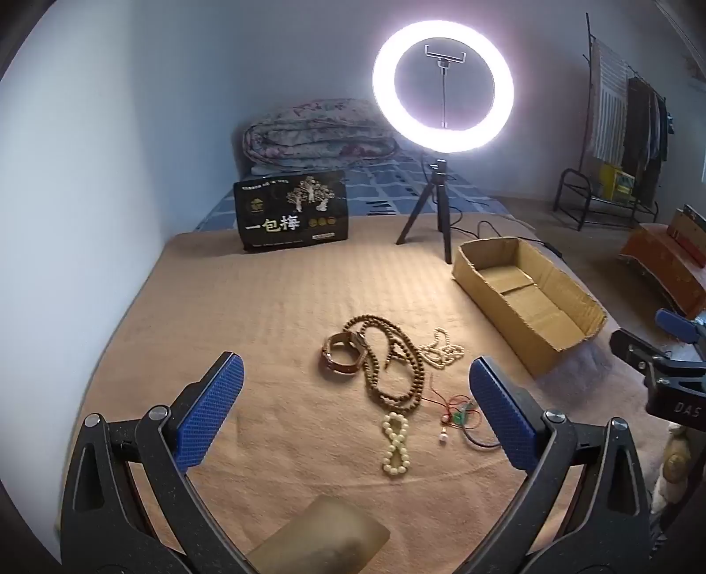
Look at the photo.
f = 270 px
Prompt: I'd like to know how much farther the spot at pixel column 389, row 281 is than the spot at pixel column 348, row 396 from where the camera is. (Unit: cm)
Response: 17.8

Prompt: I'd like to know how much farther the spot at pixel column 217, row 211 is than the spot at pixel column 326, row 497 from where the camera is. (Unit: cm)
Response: 63.4

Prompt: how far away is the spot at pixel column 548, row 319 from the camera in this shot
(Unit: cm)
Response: 36.6

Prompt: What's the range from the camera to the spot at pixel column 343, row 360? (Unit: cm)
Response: 34.2

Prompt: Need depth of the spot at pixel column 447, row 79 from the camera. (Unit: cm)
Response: 36.6

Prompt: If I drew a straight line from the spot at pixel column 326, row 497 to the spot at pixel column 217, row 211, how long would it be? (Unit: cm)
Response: 89.5

